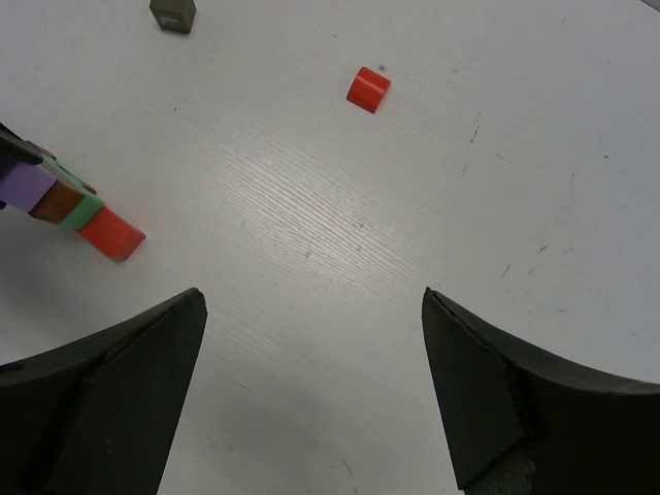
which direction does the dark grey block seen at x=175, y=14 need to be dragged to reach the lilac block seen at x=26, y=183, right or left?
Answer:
Left.
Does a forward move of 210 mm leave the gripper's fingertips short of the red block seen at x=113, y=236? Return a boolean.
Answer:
False
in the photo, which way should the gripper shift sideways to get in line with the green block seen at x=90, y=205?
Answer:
Left.
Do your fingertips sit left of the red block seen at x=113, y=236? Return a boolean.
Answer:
False
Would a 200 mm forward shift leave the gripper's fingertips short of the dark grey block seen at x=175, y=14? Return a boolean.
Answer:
True
